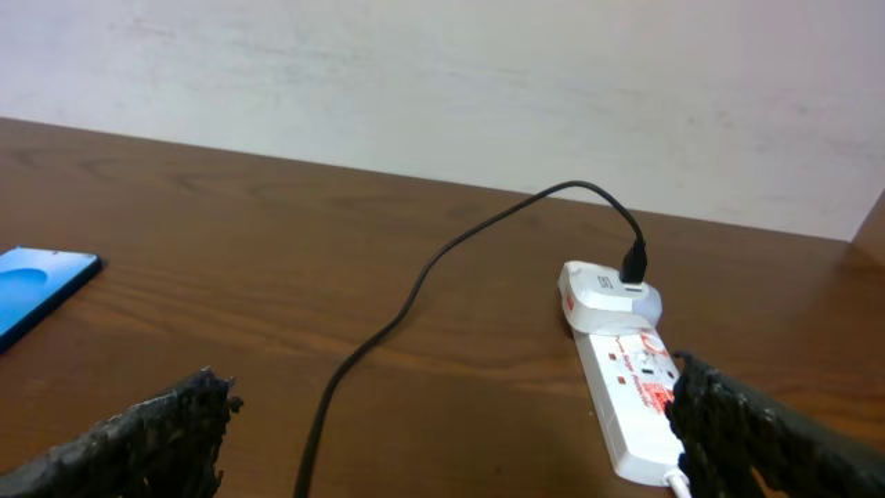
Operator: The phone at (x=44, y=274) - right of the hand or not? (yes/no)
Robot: no
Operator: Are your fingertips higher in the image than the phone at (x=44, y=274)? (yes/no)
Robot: no
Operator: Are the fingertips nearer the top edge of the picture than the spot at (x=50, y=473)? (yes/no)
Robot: yes
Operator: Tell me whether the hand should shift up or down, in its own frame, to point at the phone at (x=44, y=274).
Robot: down
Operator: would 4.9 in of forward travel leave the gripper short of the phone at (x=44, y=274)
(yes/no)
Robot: yes
